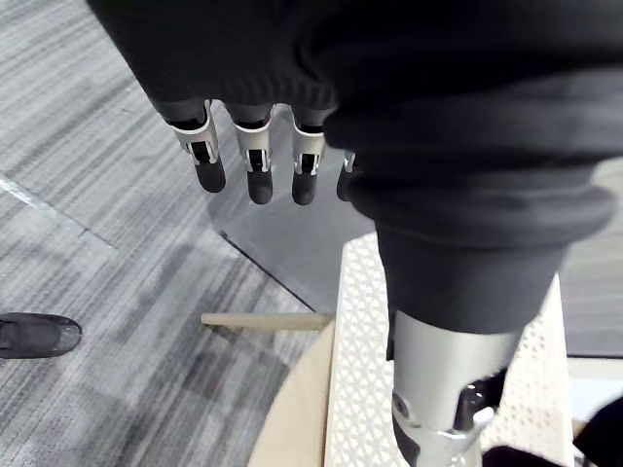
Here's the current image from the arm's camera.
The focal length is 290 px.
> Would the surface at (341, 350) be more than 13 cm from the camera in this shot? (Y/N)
Y
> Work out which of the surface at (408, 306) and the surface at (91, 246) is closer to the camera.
The surface at (408, 306)
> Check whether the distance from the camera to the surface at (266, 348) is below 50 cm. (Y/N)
N
